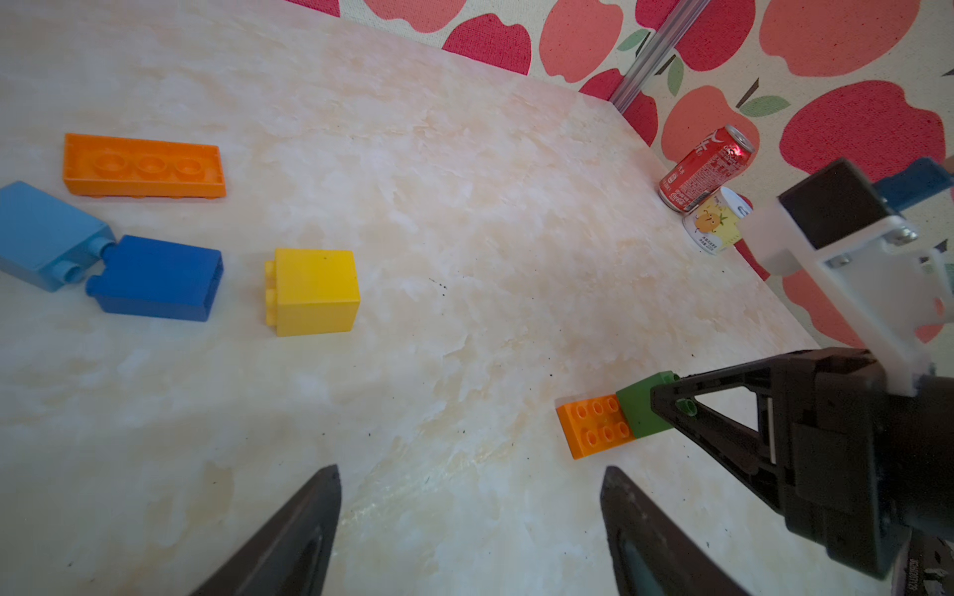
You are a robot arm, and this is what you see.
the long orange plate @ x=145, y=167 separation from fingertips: 23 centimetres
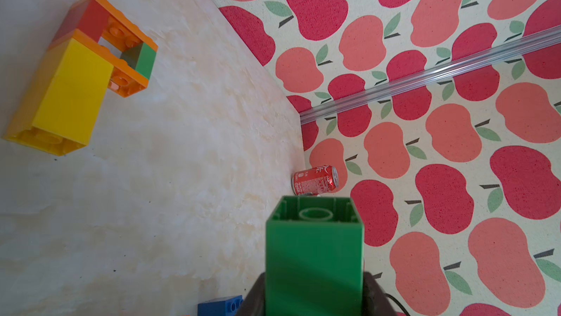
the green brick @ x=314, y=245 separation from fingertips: 3 centimetres
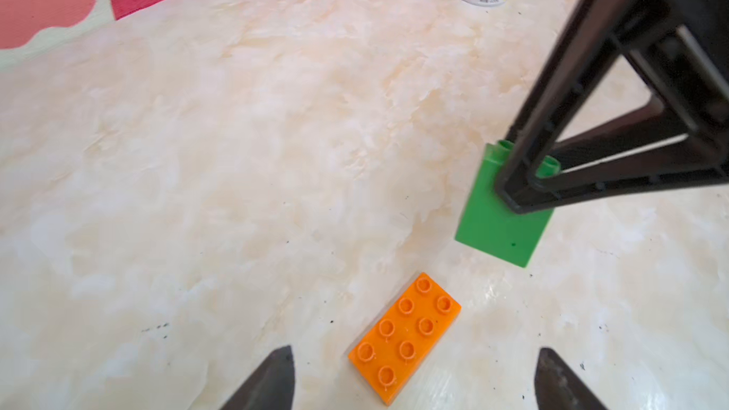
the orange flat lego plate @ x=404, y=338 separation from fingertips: 12 centimetres
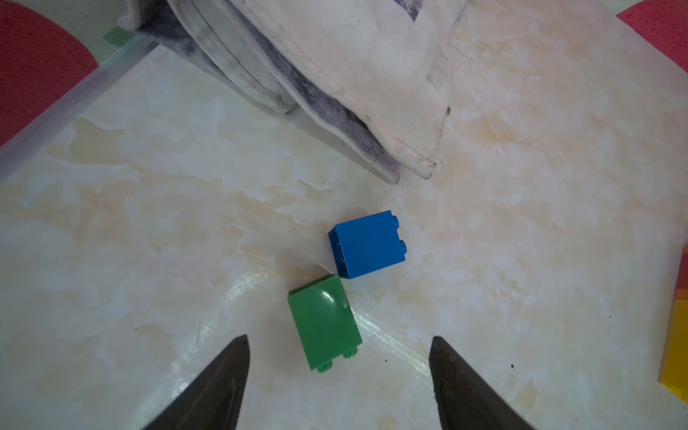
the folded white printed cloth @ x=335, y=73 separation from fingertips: 14 centimetres
